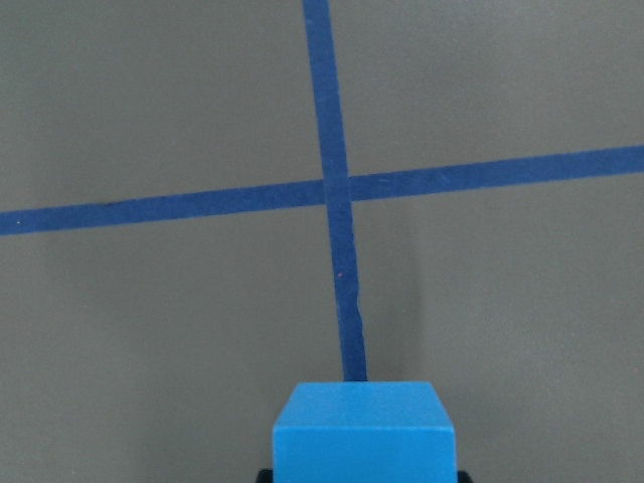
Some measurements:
In this photo, of the spot at pixel (315, 69) and the spot at pixel (308, 393), the more distant one is the spot at pixel (315, 69).
By my estimate, the spot at pixel (261, 81) is 7.2 inches from the camera.
Looking through the camera, the spot at pixel (181, 382) is about 7.9 inches away.
The spot at pixel (409, 237) lies at roughly 7.3 inches from the camera.
Taking depth into account, the spot at pixel (315, 69) and the spot at pixel (181, 382) are 5.6 inches apart.
The depth at the spot at pixel (274, 394) is 7.8 inches.
In this image, the depth of the spot at pixel (213, 145) is roughly 7.4 inches.
